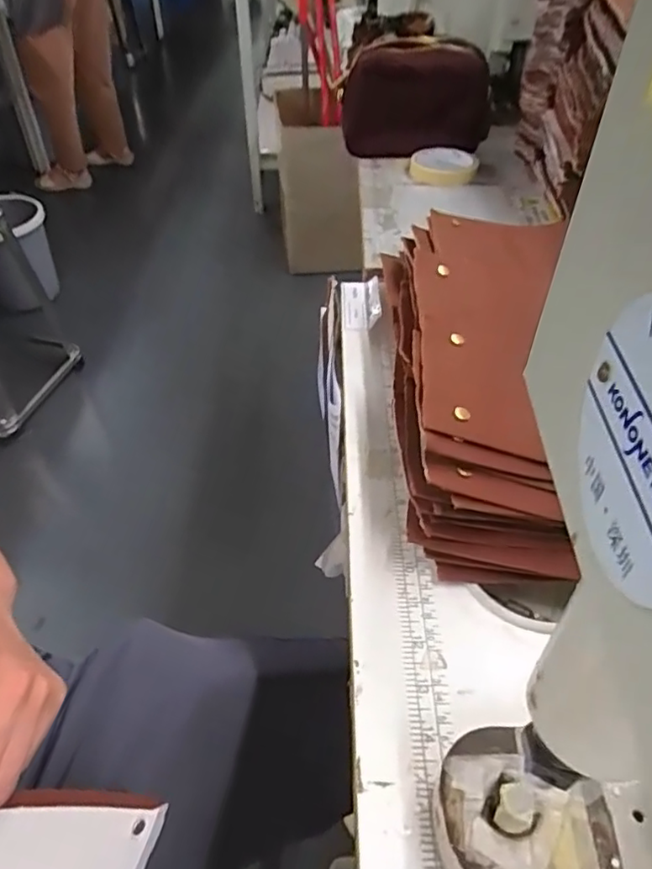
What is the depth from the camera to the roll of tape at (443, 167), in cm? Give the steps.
Edges: (408, 165), (477, 169)
Actual size parallel to the image plane ≈ 9.7 cm
Size in pixels = √((477 − 408)² + (169 − 165)²) = 69 px
Focal length ≈ 590 px
Distance = focal length × actual size / size in pixels = 590 × 9.7 / 69 = 82.9 cm
